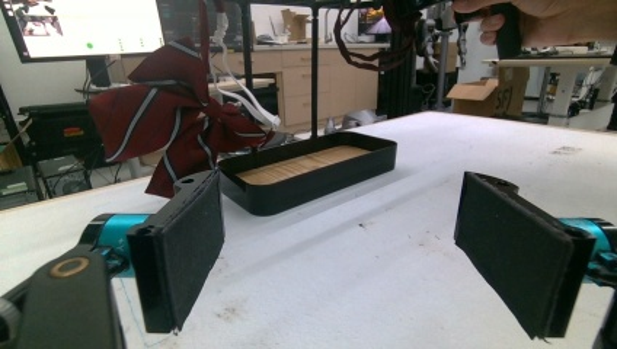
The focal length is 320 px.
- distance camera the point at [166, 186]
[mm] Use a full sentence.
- From where the picture was taken, the point at [166, 186] is about 290 mm away.
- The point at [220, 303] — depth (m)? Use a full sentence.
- From the viewpoint of this photo, the point at [220, 303] is 0.187 m away.
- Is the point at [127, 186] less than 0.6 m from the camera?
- Yep.
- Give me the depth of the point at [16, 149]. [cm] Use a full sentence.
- From the viewpoint of this photo, the point at [16, 149] is 215.6 cm away.
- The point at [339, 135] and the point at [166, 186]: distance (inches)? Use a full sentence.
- Taking depth into account, the point at [339, 135] and the point at [166, 186] are 9.4 in apart.
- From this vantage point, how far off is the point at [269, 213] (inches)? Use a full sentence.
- Measured from the camera, the point at [269, 213] is 11.2 in away.
